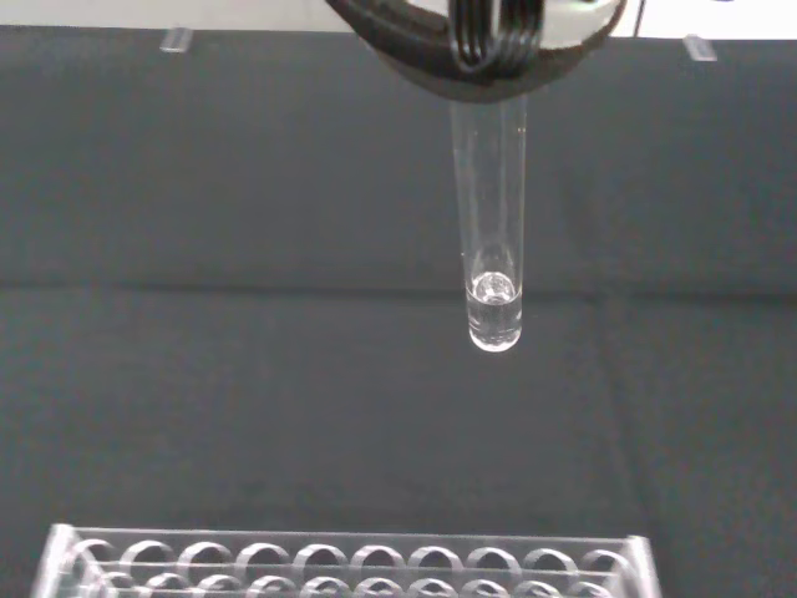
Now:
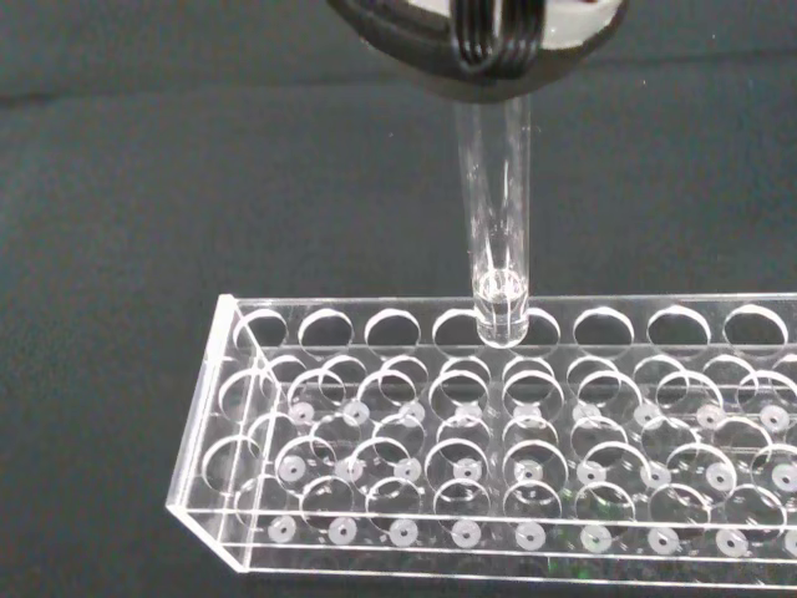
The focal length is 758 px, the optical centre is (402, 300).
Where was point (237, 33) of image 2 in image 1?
[109, 238]
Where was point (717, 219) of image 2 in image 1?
[497, 440]
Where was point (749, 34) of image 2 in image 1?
[536, 277]
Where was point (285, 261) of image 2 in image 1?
[129, 464]
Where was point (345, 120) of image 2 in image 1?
[199, 329]
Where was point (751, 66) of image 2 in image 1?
[535, 305]
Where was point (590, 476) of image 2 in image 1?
out of view
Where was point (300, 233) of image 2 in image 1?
[146, 437]
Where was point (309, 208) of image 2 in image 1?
[156, 413]
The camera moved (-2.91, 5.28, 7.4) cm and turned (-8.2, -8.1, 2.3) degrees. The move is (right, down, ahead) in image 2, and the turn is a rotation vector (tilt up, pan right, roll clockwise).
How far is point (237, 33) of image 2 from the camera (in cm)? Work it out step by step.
Same point in image 1: (109, 238)
Lens distortion: small
With the camera's turn undone = (109, 238) rotated by (8.2, 8.1, -2.3) degrees = (218, 141)
Disparity in y = 141 - 33 = 108 px
Pixels from centre = 141 - 300 = -159 px
Depth = (focal length * move down - pixels from centre * move ahead) / disparity = (758 * 5.28 - (-159) * 7.4) / 108 = (4002.24 - (-1176.6)) / 108 = 5178.84 / 108 = 48.0 cm
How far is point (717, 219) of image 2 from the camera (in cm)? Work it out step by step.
Same point in image 1: (497, 440)
Lens distortion: small
With the camera's turn undone = (497, 440) rotated by (8.2, 8.1, -2.3) degrees = (610, 326)
Disparity in x = 610 - 717 = -107 px
Pixels from centre = 610 - 402 = 208 px
Depth = (focal length * move right - pixels from centre * move ahead) / disparity = (758 * (-2.91) - 208 * 7.4) / (-107) = (-2205.78 - 1539.2) / (-107) = -3744.98 / (-107) = 35.0 cm
